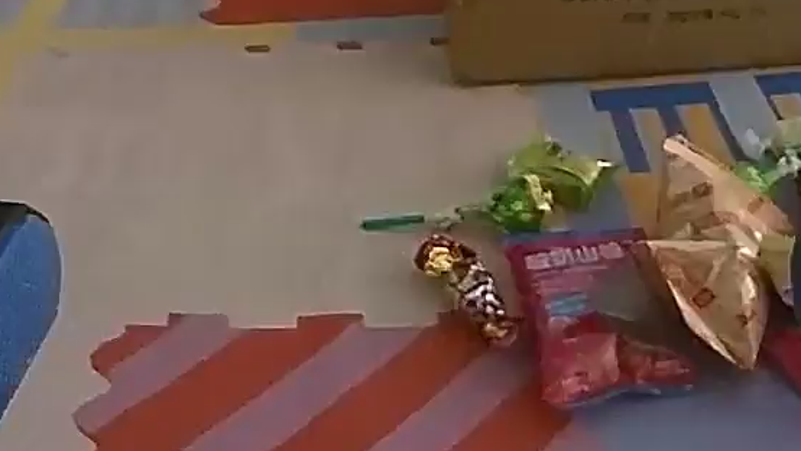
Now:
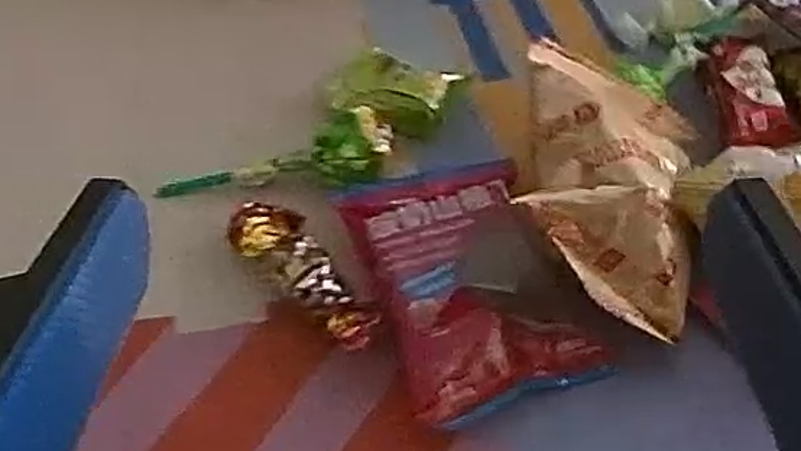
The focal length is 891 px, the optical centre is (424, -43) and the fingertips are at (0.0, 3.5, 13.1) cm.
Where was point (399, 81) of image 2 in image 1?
[563, 162]
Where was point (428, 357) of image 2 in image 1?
[557, 358]
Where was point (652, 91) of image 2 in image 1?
[758, 188]
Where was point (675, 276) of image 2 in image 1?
[753, 320]
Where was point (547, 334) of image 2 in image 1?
[649, 353]
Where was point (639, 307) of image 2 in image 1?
[722, 338]
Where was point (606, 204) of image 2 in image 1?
[706, 253]
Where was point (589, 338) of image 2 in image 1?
[681, 361]
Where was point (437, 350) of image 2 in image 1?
[565, 354]
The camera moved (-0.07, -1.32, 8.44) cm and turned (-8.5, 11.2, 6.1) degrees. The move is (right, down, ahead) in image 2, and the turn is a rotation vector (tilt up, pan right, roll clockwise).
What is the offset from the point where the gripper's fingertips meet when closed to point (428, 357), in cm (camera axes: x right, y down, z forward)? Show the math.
In image 1: (557, 358)
Lens distortion: significant, but it mostly cancels in the depth
Corrected for the turn = (557, 358) rotated by (8.5, -11.2, -6.1) degrees = (412, 198)
Shift in y = 198 - 357 = -159 px
Pixels from centre = 198 - (-43) = 241 px
Depth = (focal length * move down - pixels from centre * move ahead) / shift = (891 * (-1.32) - 241 * 8.44) / (-159) = (-1176.12 - 2034.04) / (-159) = -3210.16 / (-159) = 20.2 cm
Right of the camera ≈ 0.1 cm
Down from the camera ≈ 9.8 cm
Offset = (right, down, depth) - fingertips = (0.1, 9.8, 20.2) - (0.0, 3.5, 13.1) = (0.1, 6.3, 7.1) cm
Would the fingertips close on that exact spot? no
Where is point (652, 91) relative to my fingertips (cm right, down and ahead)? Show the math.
In image 1: (758, 188)
Lens distortion: too large to triangulate
Depth by eye ≈ 27.5 cm
Right of the camera ≈ 7.3 cm
Down from the camera ≈ 4.3 cm
Offset = (right, down, depth) - fingertips = (7.3, 4.3, 27.5) - (0.0, 3.5, 13.1) = (7.3, 0.8, 14.4) cm
Would the fingertips close on that exact spot? no
